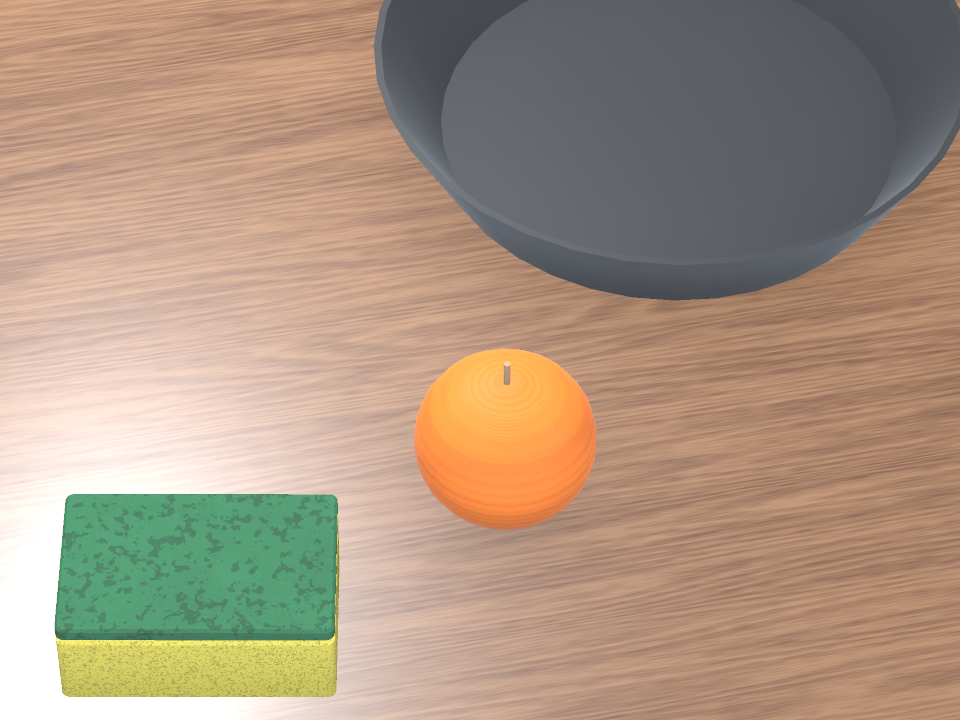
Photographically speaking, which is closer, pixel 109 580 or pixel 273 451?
pixel 109 580

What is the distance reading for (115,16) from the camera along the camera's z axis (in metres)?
1.58

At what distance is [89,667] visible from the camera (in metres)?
1.32

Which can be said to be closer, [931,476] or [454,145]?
[931,476]

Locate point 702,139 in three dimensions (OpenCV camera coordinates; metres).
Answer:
(0.091, -0.090, 1.528)

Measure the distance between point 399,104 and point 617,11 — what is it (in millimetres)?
133

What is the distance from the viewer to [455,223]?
1.50 m

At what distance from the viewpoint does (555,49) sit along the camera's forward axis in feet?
5.13

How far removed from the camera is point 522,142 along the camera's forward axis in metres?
1.52

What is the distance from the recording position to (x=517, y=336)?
57.42 inches

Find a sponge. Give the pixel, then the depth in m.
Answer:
(198, 595), 1.319 m

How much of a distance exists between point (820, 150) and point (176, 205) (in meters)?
0.26

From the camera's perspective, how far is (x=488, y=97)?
1.54 m

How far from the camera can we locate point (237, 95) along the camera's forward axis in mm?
1548

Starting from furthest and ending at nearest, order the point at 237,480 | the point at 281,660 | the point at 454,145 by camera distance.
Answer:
the point at 454,145 > the point at 237,480 > the point at 281,660

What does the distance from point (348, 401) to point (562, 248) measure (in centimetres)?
10.0

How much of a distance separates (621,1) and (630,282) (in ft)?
0.58

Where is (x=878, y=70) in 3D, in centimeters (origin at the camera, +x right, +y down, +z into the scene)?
(16.5, -12.0, 155.5)
